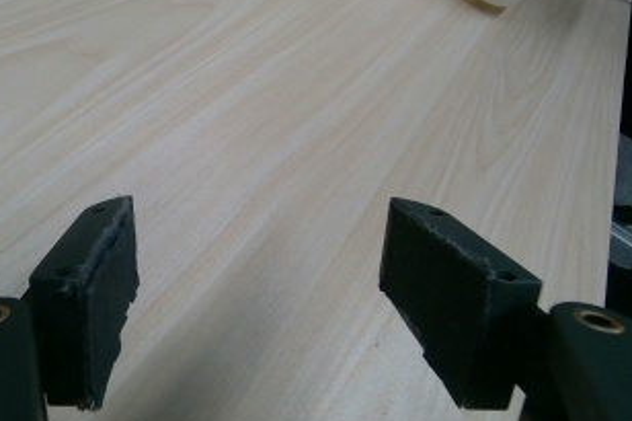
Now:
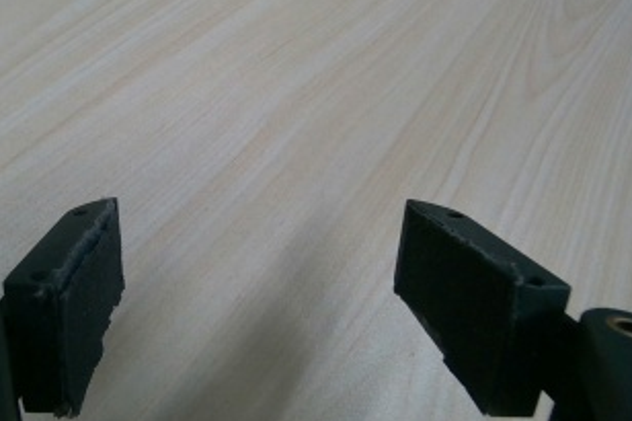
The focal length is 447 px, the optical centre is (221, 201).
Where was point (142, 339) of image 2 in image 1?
[142, 406]
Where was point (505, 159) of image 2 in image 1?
hidden
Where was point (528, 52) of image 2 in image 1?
[477, 128]
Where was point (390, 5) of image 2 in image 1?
[356, 87]
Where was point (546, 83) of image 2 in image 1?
[494, 156]
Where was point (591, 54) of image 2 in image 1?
[531, 130]
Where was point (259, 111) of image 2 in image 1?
[243, 187]
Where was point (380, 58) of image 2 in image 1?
[349, 136]
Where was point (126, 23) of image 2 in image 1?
[122, 107]
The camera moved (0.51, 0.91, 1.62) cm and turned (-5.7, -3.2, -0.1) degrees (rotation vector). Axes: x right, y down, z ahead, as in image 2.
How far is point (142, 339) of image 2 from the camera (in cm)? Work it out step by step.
Same point in image 1: (142, 406)
Lens distortion: small
Without the rotation = (142, 406) rotated by (5.7, 3.2, 0.1) degrees = (170, 353)
Disparity in x = 170 - 142 = 28 px
Pixels from centre = 170 - 221 = -51 px
Depth = (focal length * move right - pixels from centre * move ahead) / disparity = (447 * 0.51 - (-51) * 1.62) / 28 = (227.97 - (-82.62)) / 28 = 310.59 / 28 = 11.1 cm
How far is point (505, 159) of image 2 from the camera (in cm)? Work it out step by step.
Same point in image 1: hidden, so can't triangulate
Depth by eye ≈ 17.7 cm
